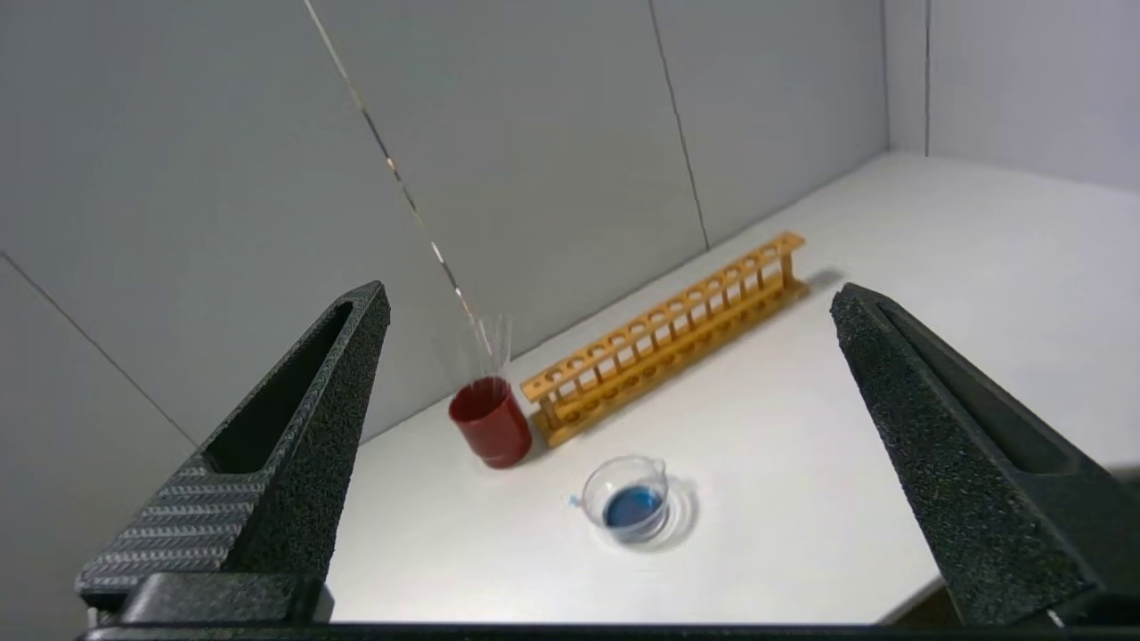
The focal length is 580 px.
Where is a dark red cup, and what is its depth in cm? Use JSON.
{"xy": [484, 410], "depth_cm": 72.2}
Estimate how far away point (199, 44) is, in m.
0.590
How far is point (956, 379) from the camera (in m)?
0.092
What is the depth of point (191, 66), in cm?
59.5
